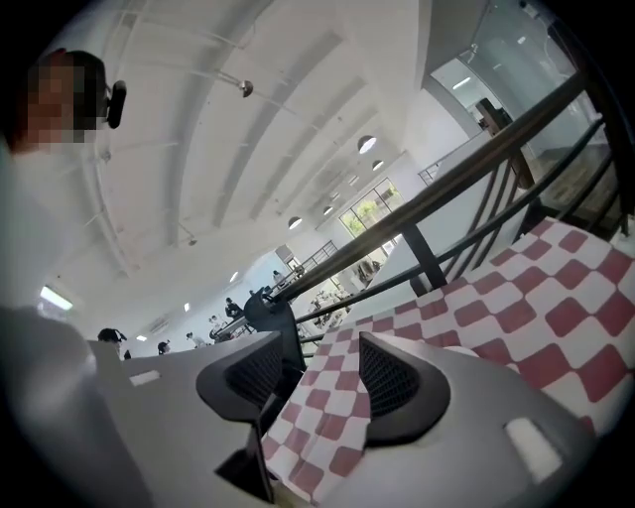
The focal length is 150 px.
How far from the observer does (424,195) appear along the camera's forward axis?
0.404 metres

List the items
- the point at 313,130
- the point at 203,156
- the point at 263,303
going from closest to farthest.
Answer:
1. the point at 263,303
2. the point at 203,156
3. the point at 313,130

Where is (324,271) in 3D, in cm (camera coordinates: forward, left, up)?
(68.6, -3.1, -5.7)

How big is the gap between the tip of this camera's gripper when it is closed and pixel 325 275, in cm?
59.1

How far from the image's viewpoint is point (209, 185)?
264.6 cm

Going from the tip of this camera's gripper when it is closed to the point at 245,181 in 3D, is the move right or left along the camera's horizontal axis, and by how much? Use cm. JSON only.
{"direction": "left", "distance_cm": 177.9}

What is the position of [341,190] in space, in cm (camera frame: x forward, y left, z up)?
(538.2, -89.8, 261.4)

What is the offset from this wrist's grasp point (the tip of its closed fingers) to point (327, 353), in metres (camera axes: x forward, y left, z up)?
(0.453, -0.047, -0.336)

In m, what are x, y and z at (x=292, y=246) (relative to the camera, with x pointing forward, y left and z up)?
(5.832, 1.012, 0.484)

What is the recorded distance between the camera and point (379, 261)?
637.8 centimetres

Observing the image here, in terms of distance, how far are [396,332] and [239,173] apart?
3879mm

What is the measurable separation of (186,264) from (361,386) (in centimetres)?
492.8

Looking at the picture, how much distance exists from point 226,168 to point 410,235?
3642 mm

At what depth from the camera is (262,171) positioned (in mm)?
3439

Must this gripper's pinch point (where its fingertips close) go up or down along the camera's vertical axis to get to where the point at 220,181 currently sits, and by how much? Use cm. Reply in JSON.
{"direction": "up", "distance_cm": 179.5}

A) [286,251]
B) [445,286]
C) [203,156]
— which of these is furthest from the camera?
[286,251]

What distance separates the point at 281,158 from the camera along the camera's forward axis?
3468 millimetres

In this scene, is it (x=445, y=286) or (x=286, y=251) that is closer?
(x=445, y=286)

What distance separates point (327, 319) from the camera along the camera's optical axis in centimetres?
536.7

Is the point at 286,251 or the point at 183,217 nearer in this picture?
the point at 183,217

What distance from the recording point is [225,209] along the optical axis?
140.29 inches

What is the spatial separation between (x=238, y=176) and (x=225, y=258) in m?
2.474

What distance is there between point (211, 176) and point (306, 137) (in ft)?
8.060

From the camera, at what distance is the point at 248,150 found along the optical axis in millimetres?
2607

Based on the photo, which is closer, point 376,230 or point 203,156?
point 376,230

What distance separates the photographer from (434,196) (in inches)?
15.31

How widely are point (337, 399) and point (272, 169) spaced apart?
4539 millimetres
